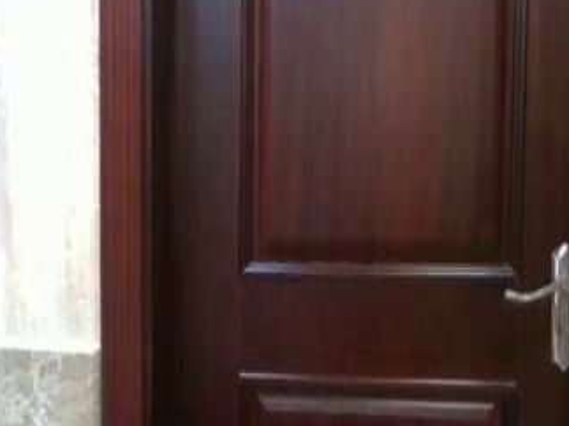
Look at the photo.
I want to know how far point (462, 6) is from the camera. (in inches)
36.9 in
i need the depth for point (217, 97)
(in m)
0.969 m
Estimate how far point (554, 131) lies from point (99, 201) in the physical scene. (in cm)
70.3 cm
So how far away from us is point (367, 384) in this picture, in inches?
36.5 in
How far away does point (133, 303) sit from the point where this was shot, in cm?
85.2 cm
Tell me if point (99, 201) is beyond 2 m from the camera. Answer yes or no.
No
